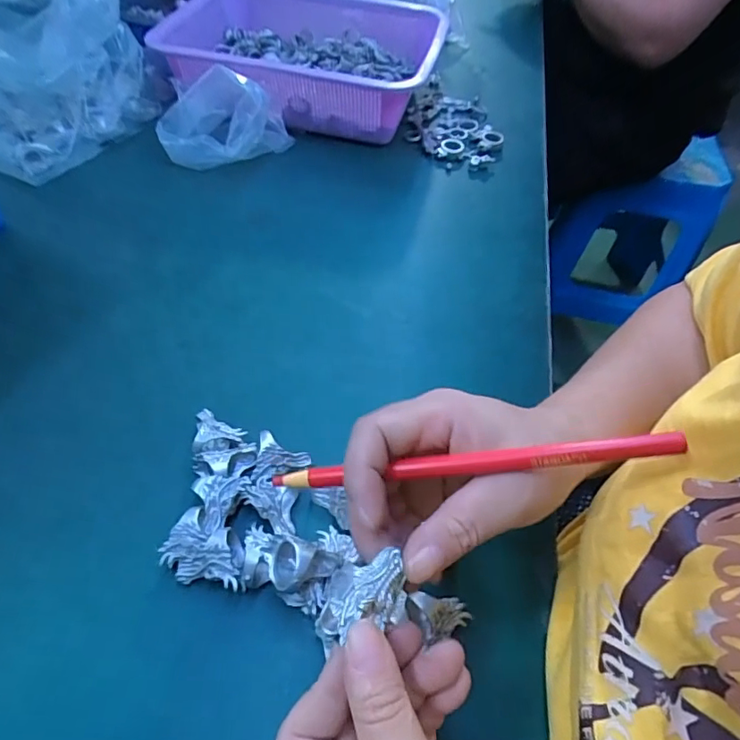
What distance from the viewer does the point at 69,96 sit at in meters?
0.544

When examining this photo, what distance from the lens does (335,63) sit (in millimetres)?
604

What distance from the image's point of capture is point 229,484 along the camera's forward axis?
0.999 feet

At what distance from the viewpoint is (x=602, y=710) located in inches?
7.54

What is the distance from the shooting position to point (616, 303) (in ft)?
3.751

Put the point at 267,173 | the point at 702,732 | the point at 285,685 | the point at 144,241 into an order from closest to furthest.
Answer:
the point at 702,732, the point at 285,685, the point at 144,241, the point at 267,173

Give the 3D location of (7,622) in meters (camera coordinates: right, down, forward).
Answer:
(-0.192, 0.134, 0.267)

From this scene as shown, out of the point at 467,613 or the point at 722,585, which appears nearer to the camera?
the point at 722,585

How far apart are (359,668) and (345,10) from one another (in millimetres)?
694

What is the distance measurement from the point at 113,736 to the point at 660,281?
120.6cm

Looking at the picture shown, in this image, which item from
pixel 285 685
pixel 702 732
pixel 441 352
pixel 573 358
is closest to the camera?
pixel 702 732

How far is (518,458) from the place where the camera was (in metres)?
0.208

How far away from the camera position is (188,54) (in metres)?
0.523

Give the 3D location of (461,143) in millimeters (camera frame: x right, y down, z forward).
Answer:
(99, -246, 552)

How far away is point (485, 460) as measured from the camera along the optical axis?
0.695 feet

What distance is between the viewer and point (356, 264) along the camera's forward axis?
0.460 m

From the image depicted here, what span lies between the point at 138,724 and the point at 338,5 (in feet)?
2.338

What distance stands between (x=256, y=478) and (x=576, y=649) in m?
0.192

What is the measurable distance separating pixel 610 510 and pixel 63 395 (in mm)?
354

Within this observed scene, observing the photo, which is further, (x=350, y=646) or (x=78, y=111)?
(x=78, y=111)

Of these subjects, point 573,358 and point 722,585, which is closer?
point 722,585

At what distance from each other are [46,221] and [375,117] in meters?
0.337

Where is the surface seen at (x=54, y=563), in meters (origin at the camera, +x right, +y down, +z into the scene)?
(-0.178, 0.109, 0.284)
